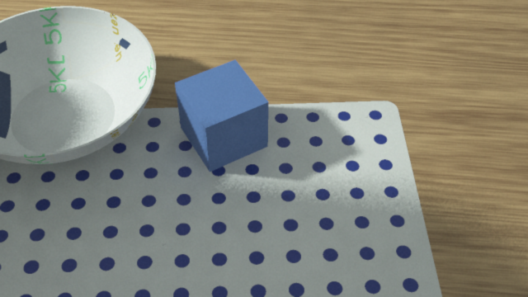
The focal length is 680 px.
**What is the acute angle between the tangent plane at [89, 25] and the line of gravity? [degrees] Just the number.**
30

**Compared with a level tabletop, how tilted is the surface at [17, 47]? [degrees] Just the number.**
52

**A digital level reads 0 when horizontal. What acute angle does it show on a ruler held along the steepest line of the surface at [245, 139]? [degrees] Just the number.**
90

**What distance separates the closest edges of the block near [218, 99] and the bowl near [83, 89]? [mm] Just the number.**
13

